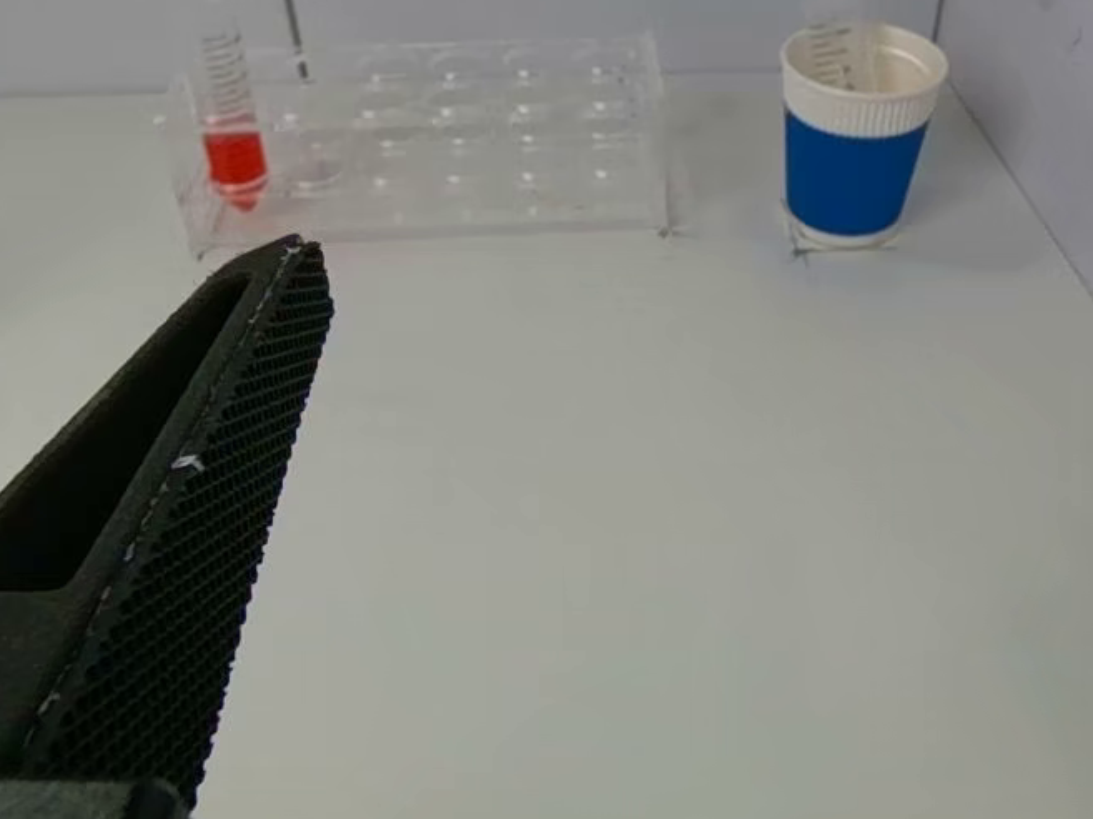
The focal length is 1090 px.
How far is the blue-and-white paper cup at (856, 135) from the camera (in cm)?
49.8
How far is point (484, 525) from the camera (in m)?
0.403
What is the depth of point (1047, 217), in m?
0.556
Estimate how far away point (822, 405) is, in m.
0.454
